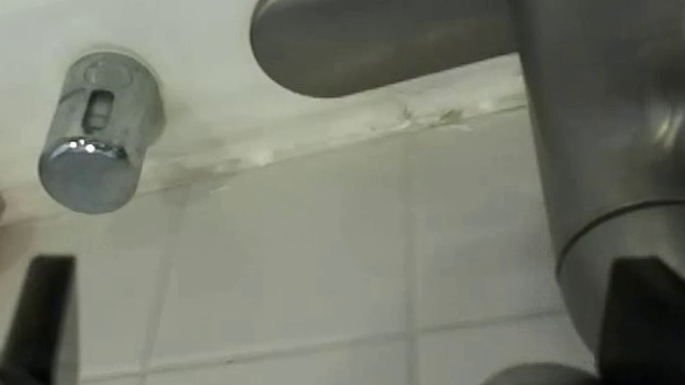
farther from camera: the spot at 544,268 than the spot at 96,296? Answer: No
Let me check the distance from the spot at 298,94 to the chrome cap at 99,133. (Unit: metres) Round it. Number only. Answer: 0.09
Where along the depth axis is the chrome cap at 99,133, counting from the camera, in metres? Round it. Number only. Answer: 0.38
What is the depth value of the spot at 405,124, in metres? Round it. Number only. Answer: 0.44
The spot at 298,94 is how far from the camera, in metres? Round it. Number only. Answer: 0.43
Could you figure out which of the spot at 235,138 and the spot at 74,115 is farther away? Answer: spot at 235,138
